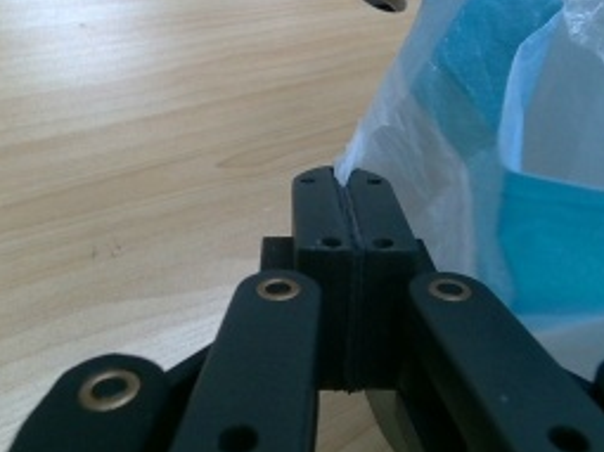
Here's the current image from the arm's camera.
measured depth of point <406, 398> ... 3 inches
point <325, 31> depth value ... 16 inches
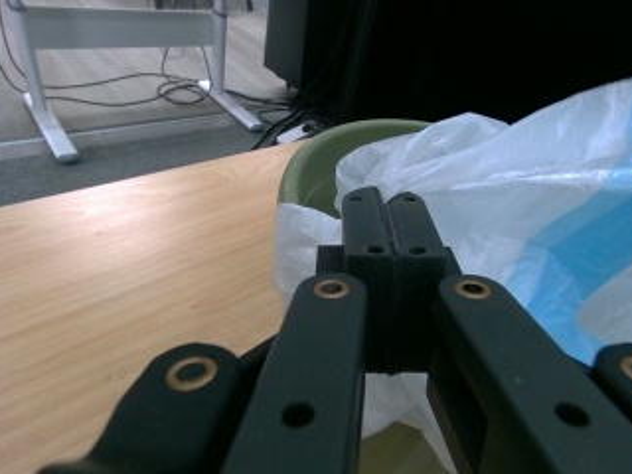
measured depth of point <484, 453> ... 2 inches
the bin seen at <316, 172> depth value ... 10 inches
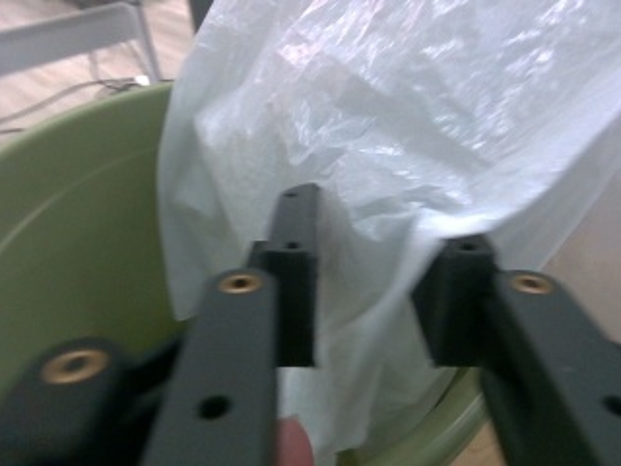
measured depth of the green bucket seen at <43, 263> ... 8 inches
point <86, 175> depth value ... 9 inches
